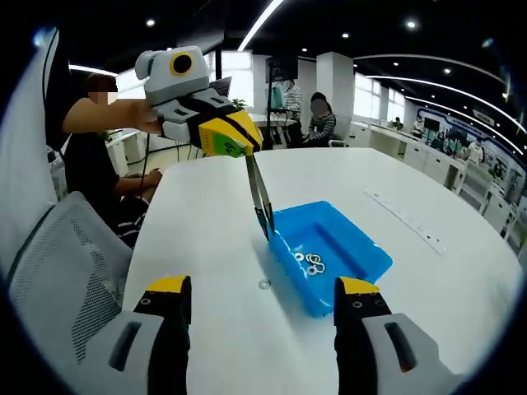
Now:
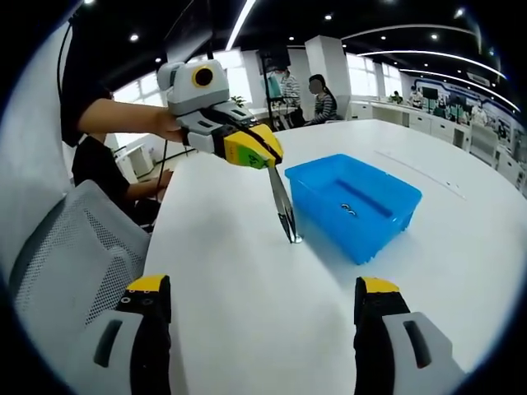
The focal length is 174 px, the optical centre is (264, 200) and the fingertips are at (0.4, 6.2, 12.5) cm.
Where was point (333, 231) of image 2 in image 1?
[298, 286]
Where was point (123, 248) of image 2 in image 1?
[106, 262]
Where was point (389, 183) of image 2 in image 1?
[364, 244]
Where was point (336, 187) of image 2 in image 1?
[313, 233]
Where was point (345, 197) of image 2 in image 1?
[319, 246]
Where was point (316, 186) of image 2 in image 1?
[292, 233]
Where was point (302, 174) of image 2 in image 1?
[281, 221]
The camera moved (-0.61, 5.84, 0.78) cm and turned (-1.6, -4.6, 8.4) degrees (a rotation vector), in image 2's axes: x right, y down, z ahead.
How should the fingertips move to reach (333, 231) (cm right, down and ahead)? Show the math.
In image 1: (298, 286)
Lens distortion: too large to triangulate
Estimated depth ≈ 18.6 cm
Right of the camera ≈ 7.9 cm
Down from the camera ≈ 3.5 cm
From the fingertips = (right, down, depth) − fingertips = (7.9, 3.5, 18.6) − (0.4, 6.2, 12.5) = (7.5, -2.7, 6.1) cm
Between the fingers? no
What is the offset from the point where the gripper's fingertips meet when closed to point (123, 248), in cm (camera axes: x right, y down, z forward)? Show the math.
In image 1: (106, 262)
Lens distortion: too large to triangulate
Estimated depth ≈ 20.5 cm
Right of the camera ≈ -22.9 cm
Down from the camera ≈ 7.8 cm
From the fingertips = (right, down, depth) − fingertips = (-22.9, 7.8, 20.5) − (0.4, 6.2, 12.5) = (-23.3, 1.6, 8.0) cm
Between the fingers? no
